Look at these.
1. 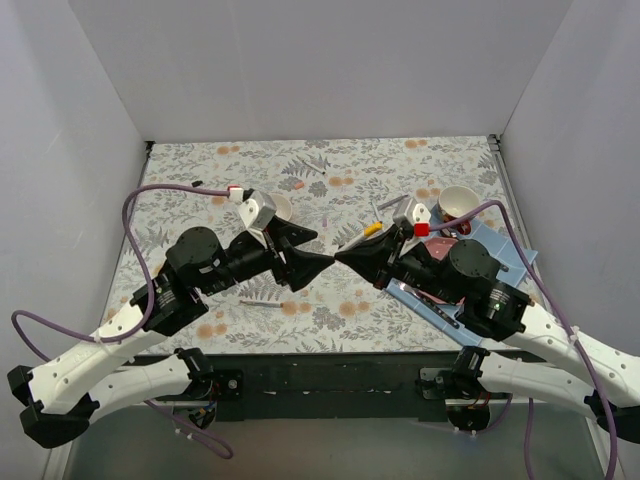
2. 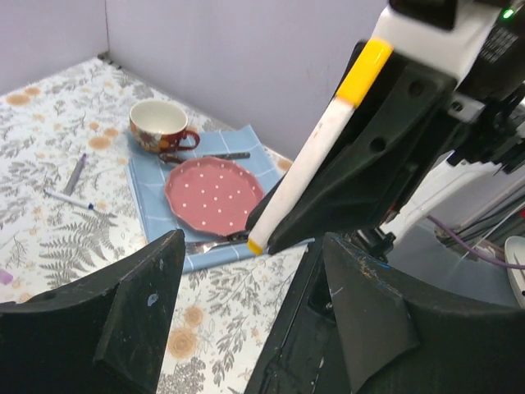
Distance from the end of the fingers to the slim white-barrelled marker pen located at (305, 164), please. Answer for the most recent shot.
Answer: 1.9 inches
